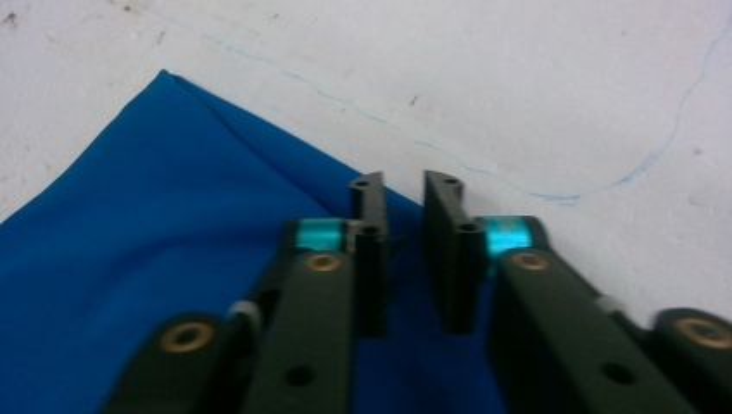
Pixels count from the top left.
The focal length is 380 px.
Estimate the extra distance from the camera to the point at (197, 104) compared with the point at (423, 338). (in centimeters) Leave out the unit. 5.5
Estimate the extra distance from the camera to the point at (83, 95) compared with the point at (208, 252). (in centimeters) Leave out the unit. 4.4
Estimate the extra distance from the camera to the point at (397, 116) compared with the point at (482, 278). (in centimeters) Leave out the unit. 5.3
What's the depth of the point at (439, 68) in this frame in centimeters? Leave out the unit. 13.6
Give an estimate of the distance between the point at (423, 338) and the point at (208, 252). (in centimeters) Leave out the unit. 7.7
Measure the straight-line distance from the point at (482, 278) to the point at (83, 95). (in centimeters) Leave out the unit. 19.0
